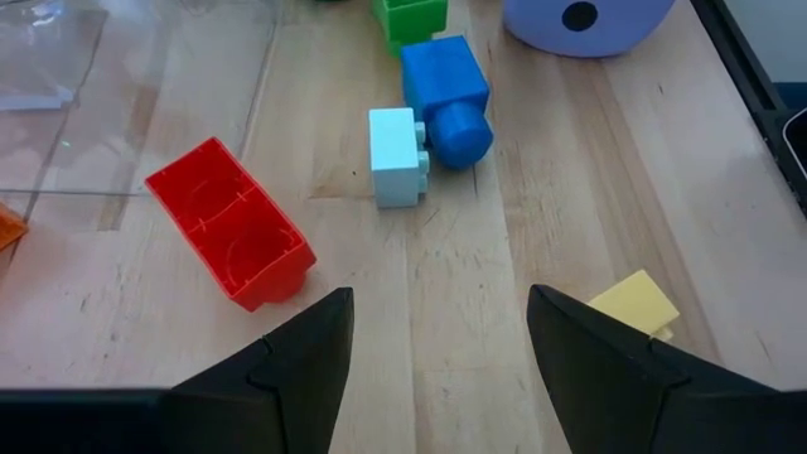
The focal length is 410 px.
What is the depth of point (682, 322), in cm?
16.7
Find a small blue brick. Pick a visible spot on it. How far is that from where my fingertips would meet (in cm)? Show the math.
Where the fingertips would meet: at (444, 302), depth: about 11.0 cm
Small blue brick: at (447, 92), depth: about 18.0 cm
Forward = object depth - fingertip depth = 18.0 - 11.0 = 7.0 cm
Right of the fingertips: about 0.8 cm
Down from the fingertips: about -8.0 cm
Straight-line distance = sqrt(forward^2 + right^2 + down^2) = sqrt(7.0^2 + 0.8^2 + (-8.0)^2) = 10.7 cm
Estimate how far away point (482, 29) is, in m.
0.242
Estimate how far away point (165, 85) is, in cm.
22.3
